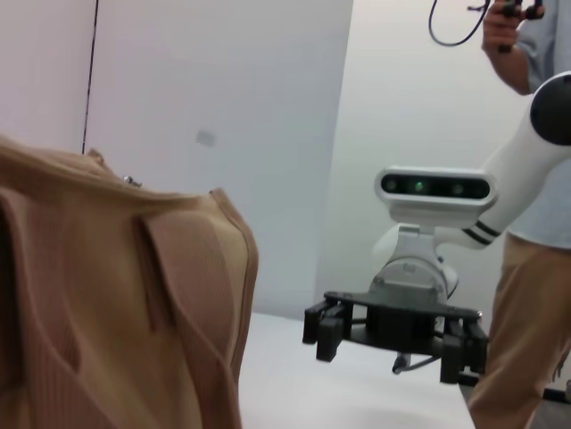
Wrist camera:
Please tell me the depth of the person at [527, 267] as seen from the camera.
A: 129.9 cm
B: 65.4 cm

A

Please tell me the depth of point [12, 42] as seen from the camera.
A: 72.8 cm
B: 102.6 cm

A

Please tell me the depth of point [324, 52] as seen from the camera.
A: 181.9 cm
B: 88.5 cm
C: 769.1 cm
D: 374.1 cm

B

